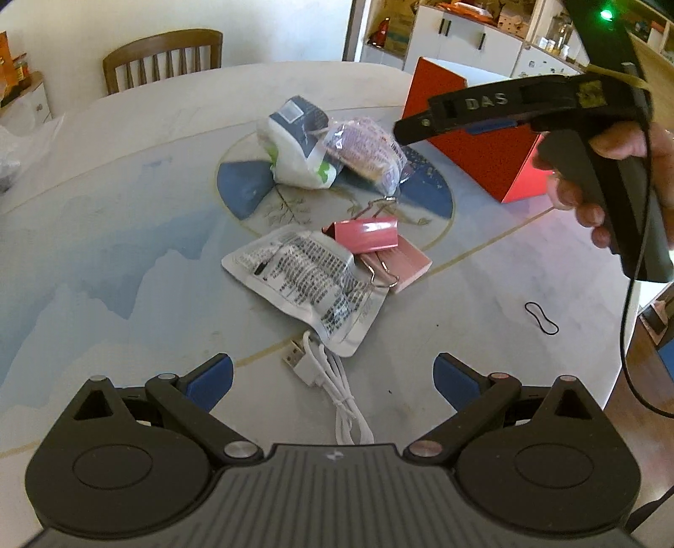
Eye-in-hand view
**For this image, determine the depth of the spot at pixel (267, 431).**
16 centimetres

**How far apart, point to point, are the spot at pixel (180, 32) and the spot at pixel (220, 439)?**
127 centimetres

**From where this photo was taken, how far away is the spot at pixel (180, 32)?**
76 centimetres

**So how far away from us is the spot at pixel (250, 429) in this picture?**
16 centimetres

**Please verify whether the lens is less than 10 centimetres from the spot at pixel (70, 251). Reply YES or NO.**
NO

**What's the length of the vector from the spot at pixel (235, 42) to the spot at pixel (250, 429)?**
133 centimetres

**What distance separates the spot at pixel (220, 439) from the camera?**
6 centimetres

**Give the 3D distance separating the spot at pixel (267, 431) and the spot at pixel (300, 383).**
3 centimetres

